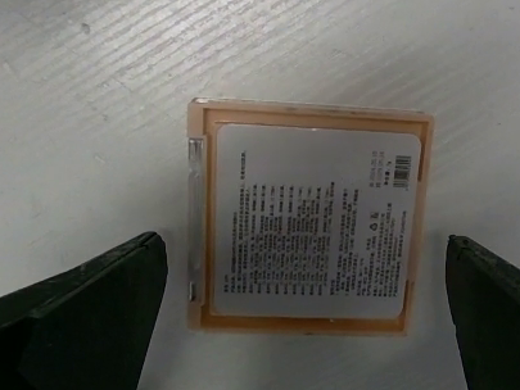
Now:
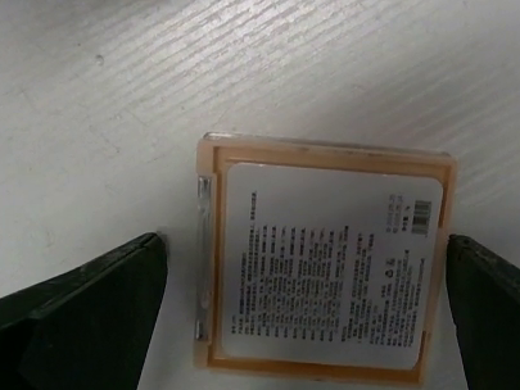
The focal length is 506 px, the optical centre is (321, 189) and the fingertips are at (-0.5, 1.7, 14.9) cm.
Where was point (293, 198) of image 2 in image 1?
[281, 156]
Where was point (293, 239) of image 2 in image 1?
[282, 196]
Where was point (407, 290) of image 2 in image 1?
[391, 242]
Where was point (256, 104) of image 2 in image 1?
[241, 70]
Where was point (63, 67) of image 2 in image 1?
[48, 36]
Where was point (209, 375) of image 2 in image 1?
[203, 336]
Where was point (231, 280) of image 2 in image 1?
[223, 239]
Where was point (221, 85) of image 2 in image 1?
[207, 51]
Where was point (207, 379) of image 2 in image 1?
[201, 341]
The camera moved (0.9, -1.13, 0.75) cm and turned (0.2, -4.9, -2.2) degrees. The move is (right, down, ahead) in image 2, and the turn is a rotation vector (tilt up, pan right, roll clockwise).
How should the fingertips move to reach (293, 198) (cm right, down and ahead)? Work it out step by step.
Same point in image 1: (281, 156)
Lens distortion: small
With the camera's turn undone = (281, 156) rotated by (-0.2, 4.9, 2.2) degrees = (326, 157)
Disparity in y = 157 - 198 = -41 px
Pixels from centre = 157 - 189 = -32 px
Depth = (focal length · move down - pixels from centre · move ahead) / disparity = (506 · (-1.13) - (-32) · 0.75) / (-41) = (-571.78 - (-24)) / (-41) = -547.78 / (-41) = 13.4 cm
Right of the camera = (x - centre x) · depth / focal length = (293 - 321) · 13.4 / 506 = -0.7 cm
Down from the camera = (y - centre y) · depth / focal length = (198 - 189) · 13.4 / 506 = 0.2 cm
Offset = (right, down, depth) - fingertips = (-0.7, 0.2, 13.4) - (-0.5, 1.7, 14.9) = (-0.2, -1.5, -1.5) cm
Between the fingers? no
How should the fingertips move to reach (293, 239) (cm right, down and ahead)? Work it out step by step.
Same point in image 1: (282, 196)
Lens distortion: small
With the camera's turn undone = (282, 196) rotated by (-0.2, 4.9, 2.2) degrees = (325, 197)
Disparity in y = 197 - 239 = -42 px
Pixels from centre = 197 - 189 = 8 px
Depth = (focal length · move down - pixels from centre · move ahead) / disparity = (506 · (-1.13) - 8 · 0.75) / (-42) = (-571.78 - 6) / (-42) = -577.78 / (-42) = 13.8 cm
Right of the camera = (x - centre x) · depth / focal length = (293 - 321) · 13.8 / 506 = -0.8 cm
Down from the camera = (y - centre y) · depth / focal length = (239 - 189) · 13.8 / 506 = 1.4 cm
Offset = (right, down, depth) - fingertips = (-0.8, 1.4, 13.8) - (-0.5, 1.7, 14.9) = (-0.3, -0.3, -1.1) cm
Between the fingers? maybe
